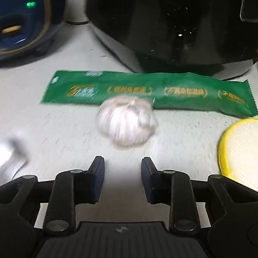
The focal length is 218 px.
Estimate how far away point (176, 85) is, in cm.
22.4
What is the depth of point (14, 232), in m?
0.05
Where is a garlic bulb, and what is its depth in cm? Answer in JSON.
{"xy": [125, 120], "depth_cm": 18.1}
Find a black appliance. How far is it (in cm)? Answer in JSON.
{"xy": [177, 15], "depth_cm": 21.0}
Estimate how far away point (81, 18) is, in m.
0.47
